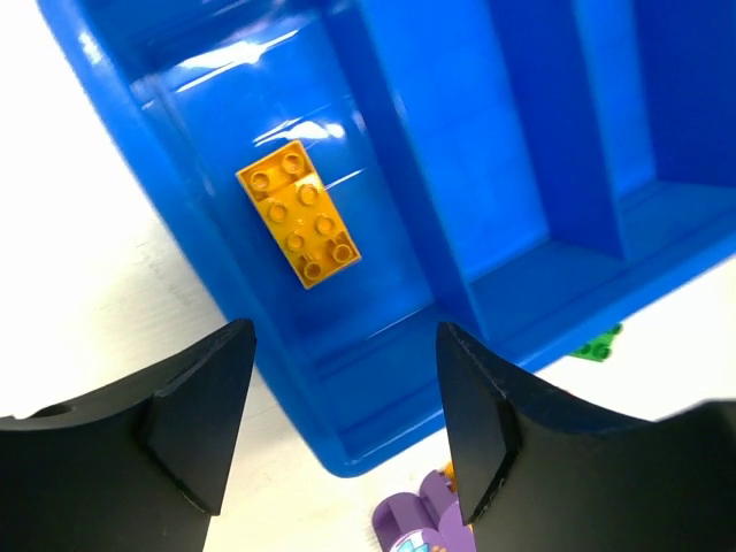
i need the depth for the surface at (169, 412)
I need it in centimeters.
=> 8.6
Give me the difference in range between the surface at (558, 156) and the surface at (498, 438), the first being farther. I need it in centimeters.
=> 15.2
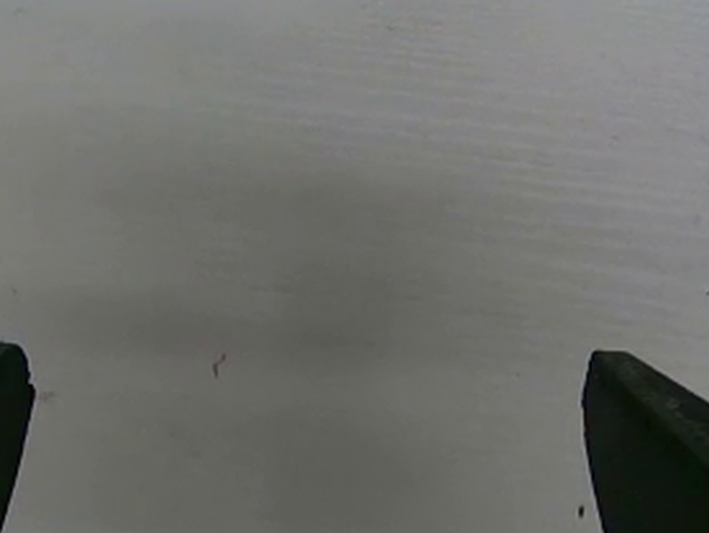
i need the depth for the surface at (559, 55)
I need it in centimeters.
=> 25.6
